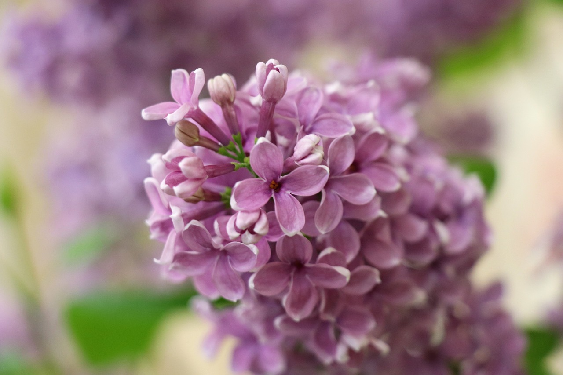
gripper aperture needed for the four-petaled flower at [297, 276]? Roughly is fine.
approx. 16 mm
check: width of the purple lilac blossom at [329, 231] < 40 mm?
no
Find the depth of the individual lilac floret at [279, 186]. Roughly is fine.
approx. 141 mm
